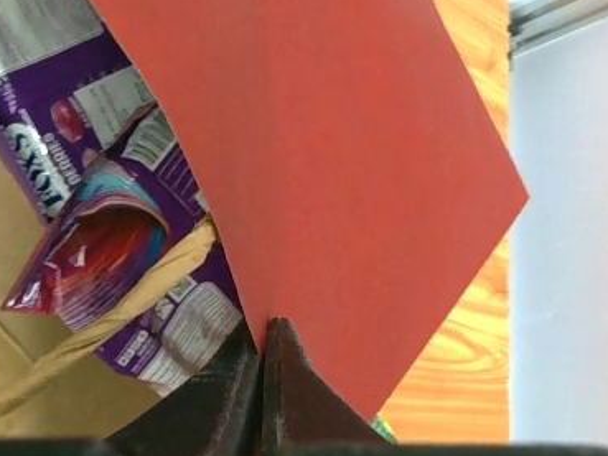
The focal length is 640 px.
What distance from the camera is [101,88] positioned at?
11.38 inches

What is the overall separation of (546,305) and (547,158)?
0.455 feet

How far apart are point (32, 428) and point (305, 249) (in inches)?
6.68

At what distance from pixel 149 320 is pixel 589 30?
0.520 meters

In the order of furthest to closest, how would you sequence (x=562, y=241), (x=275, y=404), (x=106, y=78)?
(x=562, y=241)
(x=106, y=78)
(x=275, y=404)

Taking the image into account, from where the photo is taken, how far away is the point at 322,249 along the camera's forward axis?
0.184 meters

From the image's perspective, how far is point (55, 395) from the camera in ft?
0.911

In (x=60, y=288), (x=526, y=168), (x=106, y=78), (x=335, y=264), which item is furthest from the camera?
(x=526, y=168)

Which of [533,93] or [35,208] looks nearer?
[35,208]

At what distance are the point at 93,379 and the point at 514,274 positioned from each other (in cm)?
42.2

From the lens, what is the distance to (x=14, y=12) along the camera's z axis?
0.879 feet

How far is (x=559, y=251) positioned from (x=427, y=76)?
34.1 centimetres

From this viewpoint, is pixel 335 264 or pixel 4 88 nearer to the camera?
pixel 335 264

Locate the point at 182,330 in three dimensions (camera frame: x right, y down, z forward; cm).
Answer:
(-5.5, 4.6, 28.6)

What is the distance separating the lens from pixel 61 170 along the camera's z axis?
0.890 feet

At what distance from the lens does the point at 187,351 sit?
28.7 centimetres

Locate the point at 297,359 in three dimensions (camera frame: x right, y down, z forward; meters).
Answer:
(-0.001, 0.023, 0.112)

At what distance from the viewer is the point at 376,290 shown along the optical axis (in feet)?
0.667

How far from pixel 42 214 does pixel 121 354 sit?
0.071 metres

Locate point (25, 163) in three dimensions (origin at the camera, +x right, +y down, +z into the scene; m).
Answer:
(-0.117, -0.027, 0.267)

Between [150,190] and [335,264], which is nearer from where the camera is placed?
[335,264]

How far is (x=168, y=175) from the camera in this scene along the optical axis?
27.1 centimetres

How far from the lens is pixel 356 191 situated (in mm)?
207
